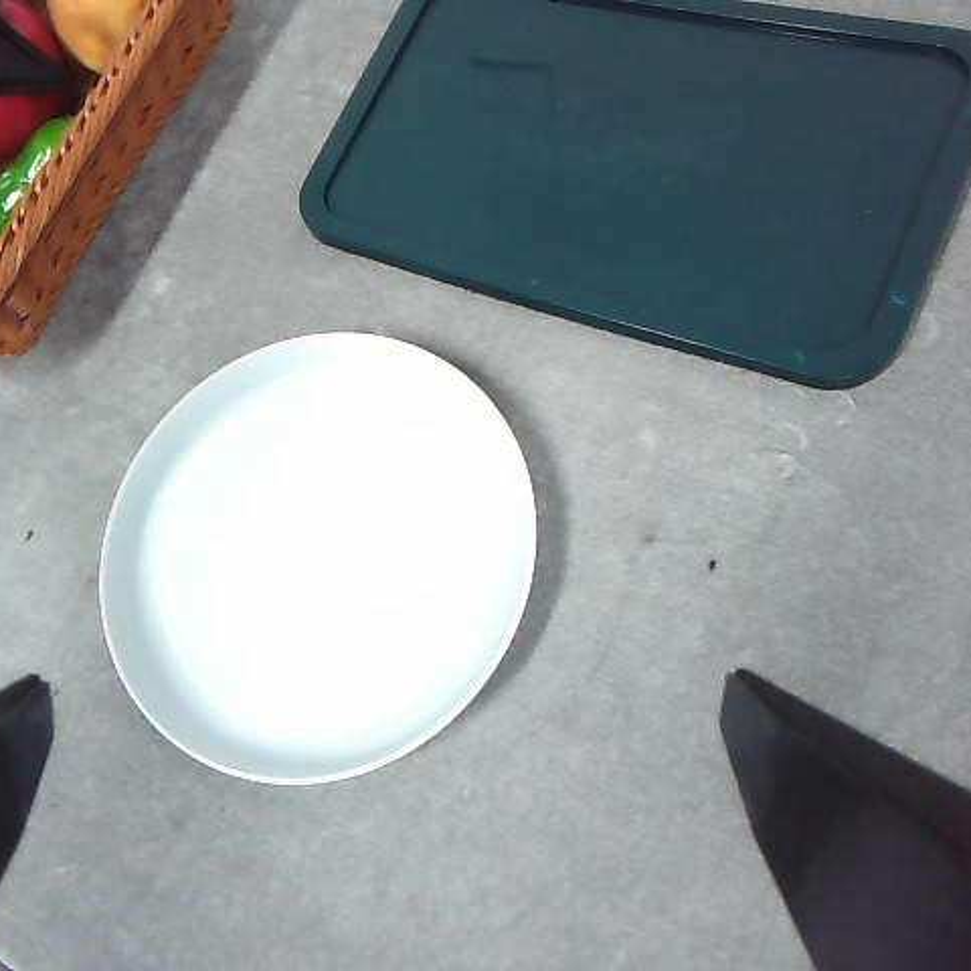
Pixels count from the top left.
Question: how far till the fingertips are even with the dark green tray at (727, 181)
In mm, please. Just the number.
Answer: 300

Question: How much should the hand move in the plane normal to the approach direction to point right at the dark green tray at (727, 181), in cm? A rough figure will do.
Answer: right 14, up 5

